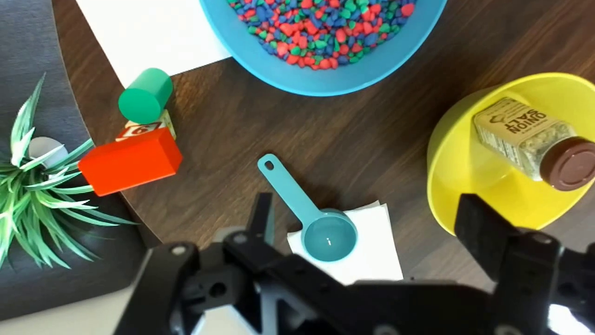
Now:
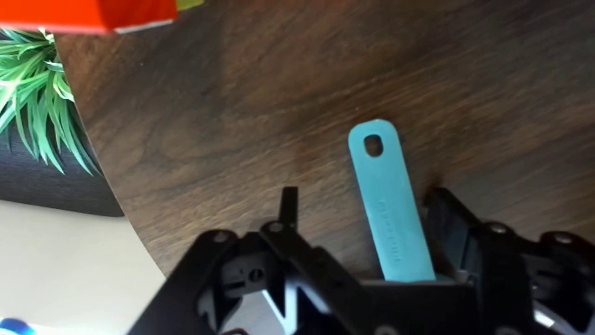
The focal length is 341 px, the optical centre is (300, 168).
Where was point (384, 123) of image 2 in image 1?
[269, 154]
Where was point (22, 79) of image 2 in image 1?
[13, 206]
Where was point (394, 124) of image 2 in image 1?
[274, 153]
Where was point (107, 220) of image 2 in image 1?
[117, 294]
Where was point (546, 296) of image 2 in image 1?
on the gripper
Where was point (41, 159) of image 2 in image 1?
[44, 265]
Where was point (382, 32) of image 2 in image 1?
[252, 122]
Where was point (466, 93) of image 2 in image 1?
[295, 131]
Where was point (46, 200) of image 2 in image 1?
[58, 299]
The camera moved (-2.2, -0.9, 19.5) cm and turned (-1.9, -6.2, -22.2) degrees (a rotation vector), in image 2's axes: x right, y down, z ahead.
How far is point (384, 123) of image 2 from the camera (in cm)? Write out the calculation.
Match in image 1: (269, 154)
Lens distortion: small
Corrected for the turn = (269, 154) rotated by (1.9, 6.2, 22.2) degrees = (315, 139)
Parallax in x = 315 − 384 = -69 px
Pixels from centre = 315 − 300 = 15 px
Depth = (focal length × move right − pixels from centre × move ahead) / parallax = (341 × (-2.2) − 15 × 19.5) / (-69) = (-750.2 − 292.5) / (-69) = -1042.7 / (-69) = 15.1 cm
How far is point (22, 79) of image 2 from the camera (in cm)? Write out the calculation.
Match in image 1: (13, 206)
Lens distortion: small
Corrected for the turn = (13, 206) rotated by (1.9, 6.2, 22.2) degrees = (78, 96)
Parallax in x = 78 − 22 = 56 px
Pixels from centre = 78 − 300 = -222 px
Depth = (focal length × move right − pixels from centre × move ahead) / parallax = (341 × (-2.2) − (-222) × 19.5) / 56 = (-750.2 − (-4329)) / 56 = 3578.8 / 56 = 63.9 cm
